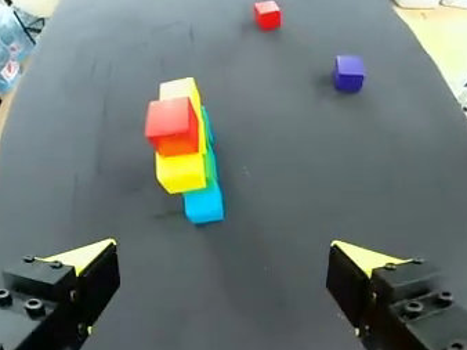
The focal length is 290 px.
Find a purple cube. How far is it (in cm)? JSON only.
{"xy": [348, 67], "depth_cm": 30.3}
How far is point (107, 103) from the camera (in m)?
0.38
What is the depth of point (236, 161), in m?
0.30
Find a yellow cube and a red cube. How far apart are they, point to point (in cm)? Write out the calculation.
Yellow cube: pixel (178, 173), depth ≈ 20.3 cm
Red cube: pixel (173, 125), depth ≈ 19.0 cm
Offset in the image plane ≈ 3.3 cm
Depth offset = 20.3 − 19.0 = 1.3 cm
Total distance = √(offset in the image plane² + depth offset²) = √(3.3² + 1.3²) = 3.5 cm
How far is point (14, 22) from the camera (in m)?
1.55
